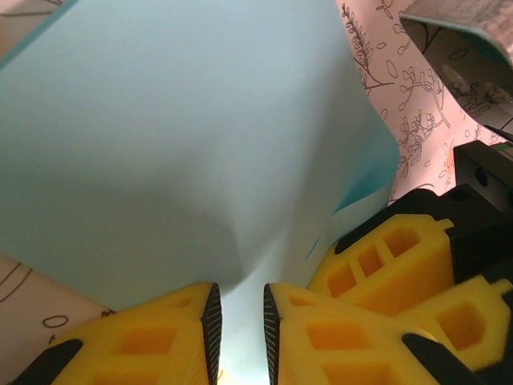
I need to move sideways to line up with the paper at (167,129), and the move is 0.6 inches to the left.
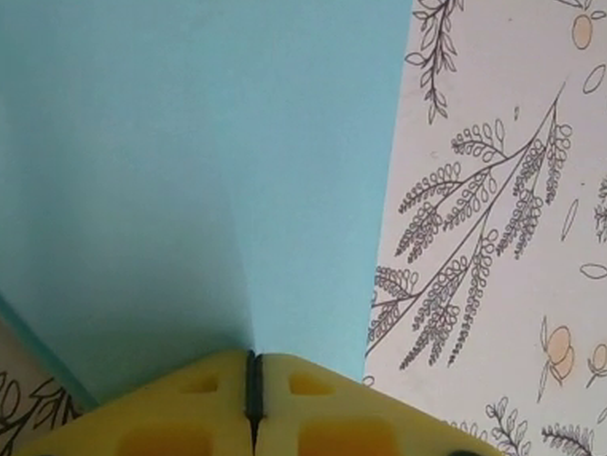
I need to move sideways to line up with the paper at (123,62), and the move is 0.7 inches to the left.
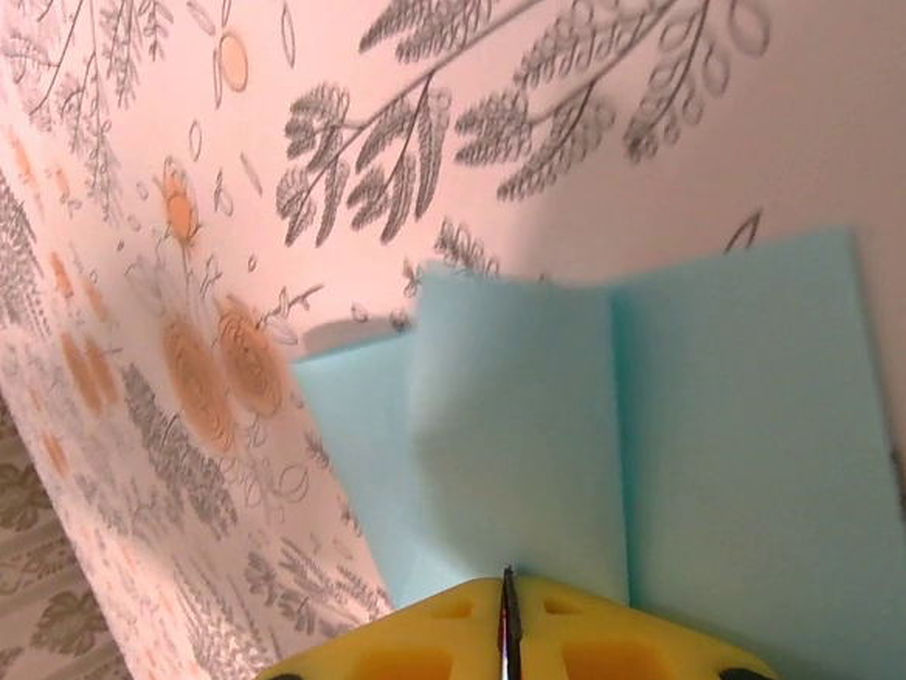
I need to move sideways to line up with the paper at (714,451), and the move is 0.9 inches to the right.
